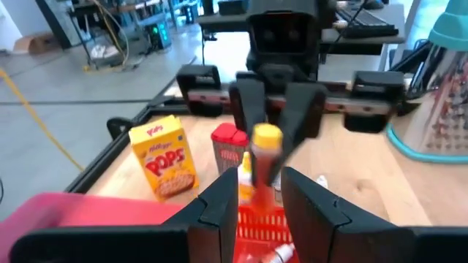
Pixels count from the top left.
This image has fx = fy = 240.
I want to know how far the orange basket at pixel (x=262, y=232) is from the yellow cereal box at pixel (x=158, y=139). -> 18.3 cm
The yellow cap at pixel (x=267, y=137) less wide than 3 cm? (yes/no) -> Yes
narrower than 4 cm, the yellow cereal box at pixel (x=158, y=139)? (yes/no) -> No
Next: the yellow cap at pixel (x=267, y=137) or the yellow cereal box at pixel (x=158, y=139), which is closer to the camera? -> The yellow cap
